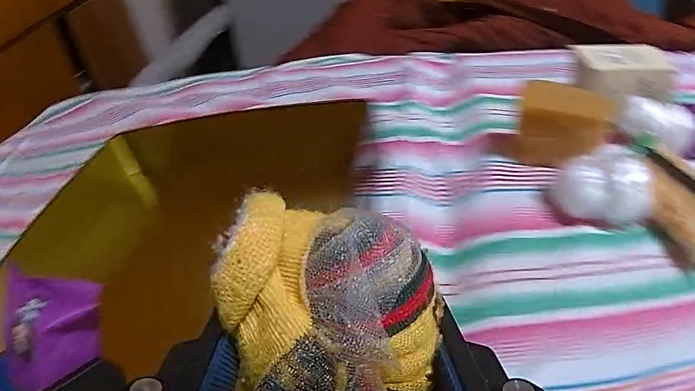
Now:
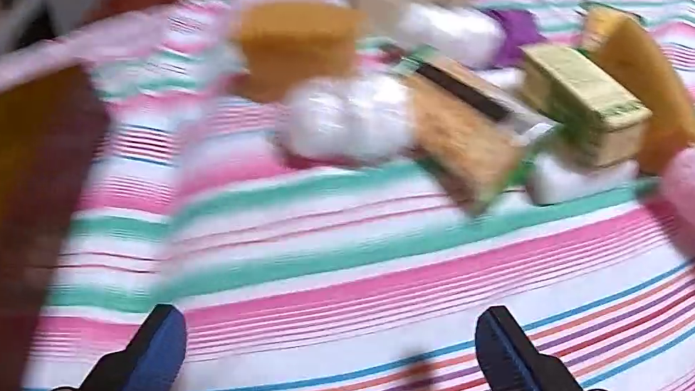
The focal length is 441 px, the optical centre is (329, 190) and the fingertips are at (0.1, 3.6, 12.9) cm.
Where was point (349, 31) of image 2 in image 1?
[601, 117]
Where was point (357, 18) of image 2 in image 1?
[604, 105]
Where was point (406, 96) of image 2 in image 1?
[648, 177]
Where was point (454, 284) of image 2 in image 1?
[677, 322]
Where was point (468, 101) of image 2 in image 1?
[684, 184]
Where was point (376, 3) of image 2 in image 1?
[606, 90]
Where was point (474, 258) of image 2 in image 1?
[689, 304]
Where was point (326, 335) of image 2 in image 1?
[599, 351]
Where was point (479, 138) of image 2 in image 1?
out of view
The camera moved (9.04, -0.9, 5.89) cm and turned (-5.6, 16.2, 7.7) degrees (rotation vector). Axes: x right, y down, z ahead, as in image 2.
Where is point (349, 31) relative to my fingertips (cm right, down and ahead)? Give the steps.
In image 1: (601, 117)
Lens distortion: too large to triangulate
Depth ≈ 23.1 cm
Right of the camera ≈ 1.1 cm
Down from the camera ≈ -8.7 cm
Offset = (right, down, depth) − fingertips = (1.1, -8.7, 23.1) − (0.1, 3.6, 12.9) = (1.0, -12.3, 10.2) cm
Between the fingers? no
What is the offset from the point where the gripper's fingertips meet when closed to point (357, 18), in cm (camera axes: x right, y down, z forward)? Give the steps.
In image 1: (604, 105)
Lens distortion: too large to triangulate
Depth ≈ 23.5 cm
Right of the camera ≈ 1.6 cm
Down from the camera ≈ -9.7 cm
Offset = (right, down, depth) − fingertips = (1.6, -9.7, 23.5) − (0.1, 3.6, 12.9) = (1.5, -13.3, 10.6) cm
Between the fingers? no
